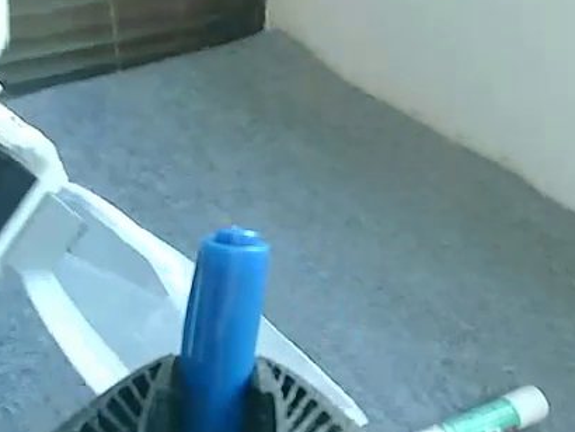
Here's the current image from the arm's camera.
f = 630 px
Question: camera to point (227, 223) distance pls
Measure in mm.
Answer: 501 millimeters

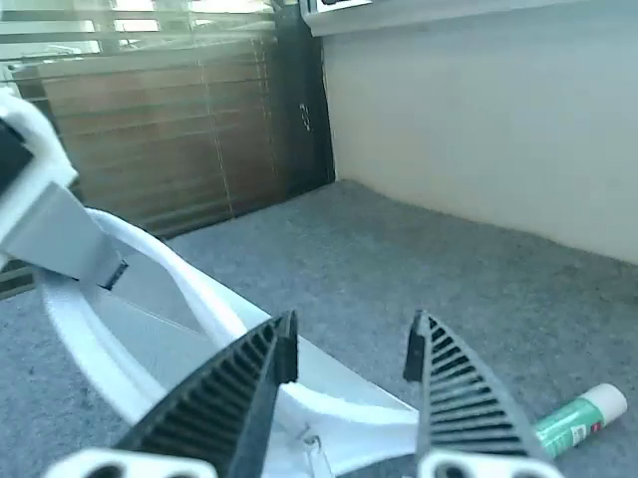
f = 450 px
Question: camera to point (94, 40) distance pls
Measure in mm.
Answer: 545 millimeters

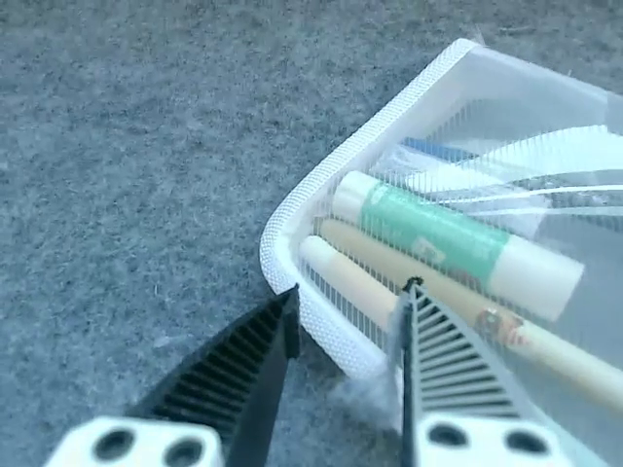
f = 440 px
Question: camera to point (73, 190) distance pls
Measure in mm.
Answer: 188 millimeters

